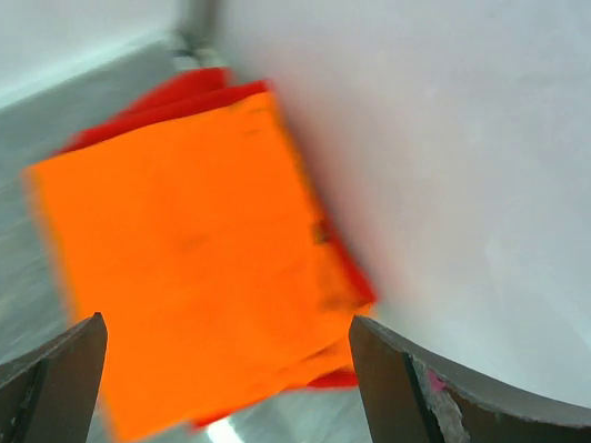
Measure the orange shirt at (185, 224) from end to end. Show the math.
Actual span ≈ 23.0 cm
Endpoints: (152, 126), (247, 403)
Span in the image = √((247 - 152)² + (403 - 126)²) = 293 px
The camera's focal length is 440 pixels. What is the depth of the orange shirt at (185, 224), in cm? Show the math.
Distance from the camera = focal length × actual span / span in the image = 440 × 23.0 / 293 = 34.5 cm
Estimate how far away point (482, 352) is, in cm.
29.8
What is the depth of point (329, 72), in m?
0.307
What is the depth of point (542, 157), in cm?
19.4
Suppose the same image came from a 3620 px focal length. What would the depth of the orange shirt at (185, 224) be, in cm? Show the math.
Distance from the camera = focal length × actual span / span in the image = 3620 × 23.0 / 293 = 284.2 cm
